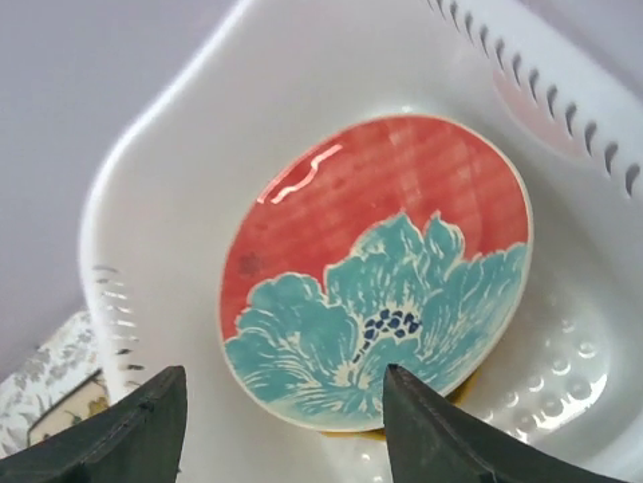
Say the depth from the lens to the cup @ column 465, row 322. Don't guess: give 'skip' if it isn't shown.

skip

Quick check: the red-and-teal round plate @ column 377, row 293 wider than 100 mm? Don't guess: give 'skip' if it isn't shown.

yes

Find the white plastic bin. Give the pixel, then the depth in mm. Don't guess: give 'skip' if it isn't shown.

column 611, row 293, 301 mm

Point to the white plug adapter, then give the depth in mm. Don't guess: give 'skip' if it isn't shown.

skip

